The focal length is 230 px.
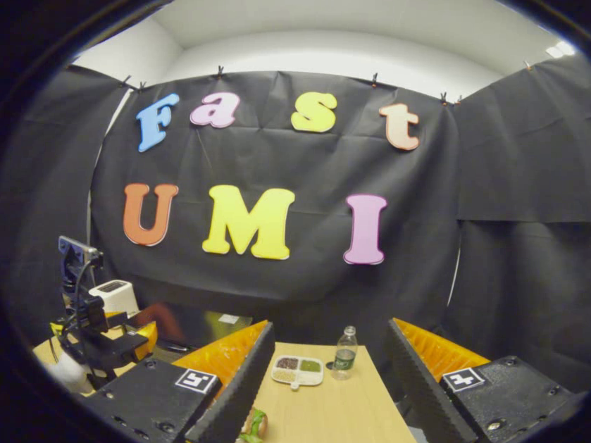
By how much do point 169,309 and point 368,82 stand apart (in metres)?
1.338

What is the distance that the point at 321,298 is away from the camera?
2.676ft

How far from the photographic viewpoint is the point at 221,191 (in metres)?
0.862

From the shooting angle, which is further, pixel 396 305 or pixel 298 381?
pixel 396 305

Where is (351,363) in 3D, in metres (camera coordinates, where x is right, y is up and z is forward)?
(0.148, -0.461, 0.514)

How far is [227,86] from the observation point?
87.2 cm

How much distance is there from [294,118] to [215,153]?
364mm

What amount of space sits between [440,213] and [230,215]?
85.3 cm

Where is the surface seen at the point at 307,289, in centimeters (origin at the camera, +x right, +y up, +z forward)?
(4.1, -29.2, 81.9)

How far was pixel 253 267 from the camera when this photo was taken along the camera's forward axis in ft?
2.757

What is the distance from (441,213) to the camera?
31.33 inches

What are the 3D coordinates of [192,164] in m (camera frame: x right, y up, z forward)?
(-0.439, 0.275, 0.857)

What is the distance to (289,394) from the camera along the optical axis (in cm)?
44.4

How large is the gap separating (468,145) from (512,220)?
46.3cm

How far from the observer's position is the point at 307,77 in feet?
2.897

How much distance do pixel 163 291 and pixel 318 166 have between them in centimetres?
87.8

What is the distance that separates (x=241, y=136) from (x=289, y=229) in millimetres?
481

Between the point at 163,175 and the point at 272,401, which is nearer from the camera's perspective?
the point at 272,401

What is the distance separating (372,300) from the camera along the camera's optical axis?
2.643 ft

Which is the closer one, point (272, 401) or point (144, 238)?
point (272, 401)

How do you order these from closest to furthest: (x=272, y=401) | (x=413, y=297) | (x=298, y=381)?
1. (x=272, y=401)
2. (x=298, y=381)
3. (x=413, y=297)

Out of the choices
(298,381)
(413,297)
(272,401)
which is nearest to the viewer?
(272,401)

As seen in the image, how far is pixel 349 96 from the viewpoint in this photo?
0.865 metres
